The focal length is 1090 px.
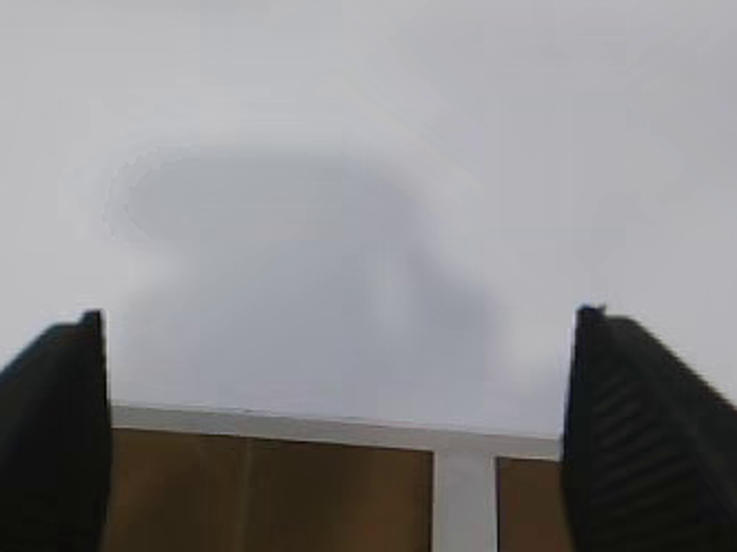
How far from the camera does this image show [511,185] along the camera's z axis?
37.9cm

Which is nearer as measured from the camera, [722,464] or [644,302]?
[722,464]

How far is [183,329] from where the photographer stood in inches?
13.47

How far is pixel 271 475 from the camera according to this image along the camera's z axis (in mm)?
1275

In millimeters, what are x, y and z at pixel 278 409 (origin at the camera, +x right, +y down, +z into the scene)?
(-27, 40, 332)

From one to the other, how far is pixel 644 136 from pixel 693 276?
0.058 meters

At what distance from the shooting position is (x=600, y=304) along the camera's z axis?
358 millimetres

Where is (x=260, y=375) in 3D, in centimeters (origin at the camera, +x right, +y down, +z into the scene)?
(-3.3, 3.0, 33.7)

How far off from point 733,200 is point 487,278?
0.312 ft

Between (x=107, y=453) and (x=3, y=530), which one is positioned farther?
(x=107, y=453)

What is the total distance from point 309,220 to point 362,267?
0.081 ft

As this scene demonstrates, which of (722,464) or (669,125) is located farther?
(669,125)

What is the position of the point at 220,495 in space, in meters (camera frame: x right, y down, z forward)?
(-0.167, 0.246, 1.262)

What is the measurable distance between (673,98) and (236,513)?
3.111 feet

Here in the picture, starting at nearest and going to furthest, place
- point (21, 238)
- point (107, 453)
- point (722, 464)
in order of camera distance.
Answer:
point (722, 464) → point (107, 453) → point (21, 238)

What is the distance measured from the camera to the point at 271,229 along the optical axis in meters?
0.363

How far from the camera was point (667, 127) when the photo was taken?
1.303 ft

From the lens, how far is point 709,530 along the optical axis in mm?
85

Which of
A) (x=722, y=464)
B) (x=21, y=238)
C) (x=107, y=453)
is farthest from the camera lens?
(x=21, y=238)

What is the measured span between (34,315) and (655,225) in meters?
0.207

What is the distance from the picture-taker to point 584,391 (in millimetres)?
116

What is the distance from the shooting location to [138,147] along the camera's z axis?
37.5 cm
